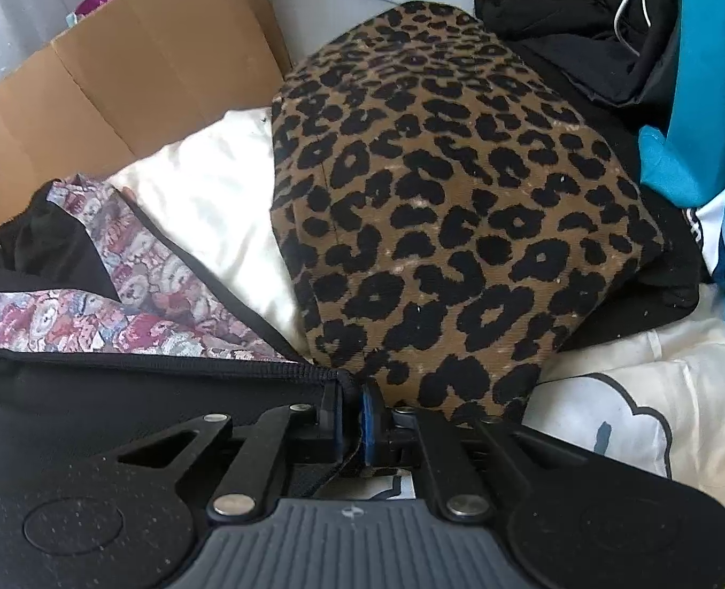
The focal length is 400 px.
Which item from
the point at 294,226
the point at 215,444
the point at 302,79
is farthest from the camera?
the point at 302,79

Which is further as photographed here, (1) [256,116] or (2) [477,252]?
(1) [256,116]

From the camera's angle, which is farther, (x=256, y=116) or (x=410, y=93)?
(x=256, y=116)

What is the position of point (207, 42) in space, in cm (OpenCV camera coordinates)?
(-16.1, -26.4, 33.1)

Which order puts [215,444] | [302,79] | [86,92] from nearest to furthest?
[215,444], [302,79], [86,92]

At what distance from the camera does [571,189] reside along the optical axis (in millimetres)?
196

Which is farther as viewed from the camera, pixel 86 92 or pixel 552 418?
pixel 86 92

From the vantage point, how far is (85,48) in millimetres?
302

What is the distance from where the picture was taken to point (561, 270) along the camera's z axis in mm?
176

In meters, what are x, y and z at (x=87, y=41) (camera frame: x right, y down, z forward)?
(-0.305, -0.283, 0.294)

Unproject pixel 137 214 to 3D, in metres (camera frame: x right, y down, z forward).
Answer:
(-0.228, -0.081, 0.351)

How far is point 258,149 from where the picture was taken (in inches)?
13.43

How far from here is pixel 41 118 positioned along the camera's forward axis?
0.381 meters

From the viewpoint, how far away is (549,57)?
31.2 cm

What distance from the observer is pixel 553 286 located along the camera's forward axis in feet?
0.572

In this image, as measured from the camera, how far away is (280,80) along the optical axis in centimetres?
38.5

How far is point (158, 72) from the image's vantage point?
352 millimetres

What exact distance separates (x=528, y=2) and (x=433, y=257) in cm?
36.5

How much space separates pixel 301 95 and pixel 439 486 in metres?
0.280

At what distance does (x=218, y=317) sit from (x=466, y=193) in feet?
0.561

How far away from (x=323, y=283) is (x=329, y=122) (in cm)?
10.9

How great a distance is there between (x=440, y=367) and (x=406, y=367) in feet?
0.060

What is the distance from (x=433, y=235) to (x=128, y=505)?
0.577 feet
